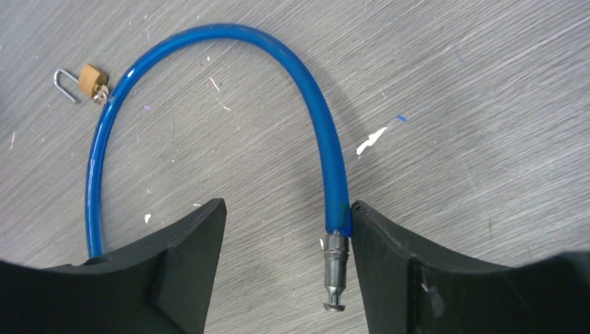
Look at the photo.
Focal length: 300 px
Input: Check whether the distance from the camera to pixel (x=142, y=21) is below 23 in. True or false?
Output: True.
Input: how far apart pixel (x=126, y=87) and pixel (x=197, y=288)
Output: About 11 in.
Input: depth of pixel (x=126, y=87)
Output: About 12 in.
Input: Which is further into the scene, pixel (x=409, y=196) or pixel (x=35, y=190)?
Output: Pixel (x=35, y=190).
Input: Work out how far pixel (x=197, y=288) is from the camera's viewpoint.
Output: About 4 in.
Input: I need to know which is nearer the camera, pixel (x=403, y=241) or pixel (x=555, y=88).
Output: Pixel (x=403, y=241).
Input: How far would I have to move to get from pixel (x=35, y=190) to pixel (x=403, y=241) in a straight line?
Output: About 18 in.
